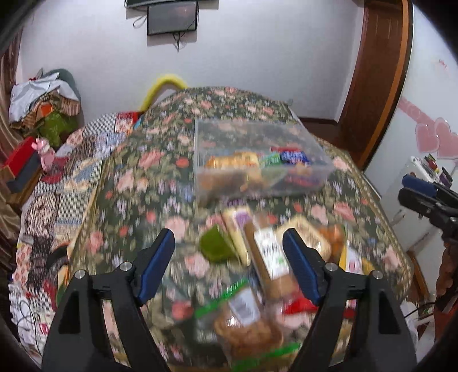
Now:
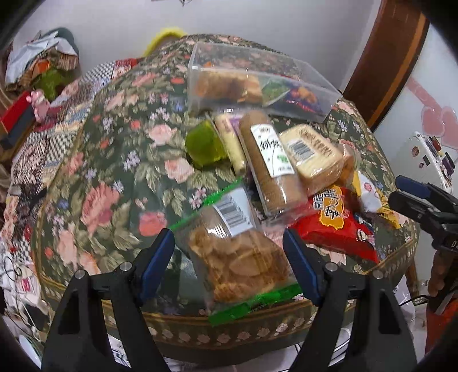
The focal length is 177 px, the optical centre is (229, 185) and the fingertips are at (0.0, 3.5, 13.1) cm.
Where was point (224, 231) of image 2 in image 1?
[238, 321]
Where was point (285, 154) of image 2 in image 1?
[282, 255]
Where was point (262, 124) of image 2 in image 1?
[263, 228]
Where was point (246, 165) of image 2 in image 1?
[251, 262]
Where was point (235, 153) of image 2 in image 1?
[242, 250]
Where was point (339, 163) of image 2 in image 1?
[327, 251]
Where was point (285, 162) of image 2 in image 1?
[282, 262]
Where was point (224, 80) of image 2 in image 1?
[227, 174]
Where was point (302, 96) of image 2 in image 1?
[299, 172]
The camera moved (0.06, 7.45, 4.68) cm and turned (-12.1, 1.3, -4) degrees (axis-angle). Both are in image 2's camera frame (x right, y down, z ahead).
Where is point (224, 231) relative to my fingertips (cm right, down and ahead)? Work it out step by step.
In image 1: (238, 321)
Lens distortion: too large to triangulate
Estimated depth ≈ 11.3 cm
Right of the camera ≈ -0.3 cm
Down from the camera ≈ 3.1 cm
From the fingertips = (right, down, depth) - fingertips = (-0.3, 3.1, 11.3) - (0.0, 3.5, 13.1) = (-0.3, -0.4, -1.8) cm
Between the fingers? yes
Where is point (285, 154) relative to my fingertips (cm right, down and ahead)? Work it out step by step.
In image 1: (282, 255)
Lens distortion: too large to triangulate
Estimated depth ≈ 15.8 cm
Right of the camera ≈ 5.3 cm
Down from the camera ≈ -2.8 cm
From the fingertips = (right, down, depth) - fingertips = (5.3, -2.8, 15.8) - (0.0, 3.5, 13.1) = (5.3, -6.3, 2.7) cm
Between the fingers? no
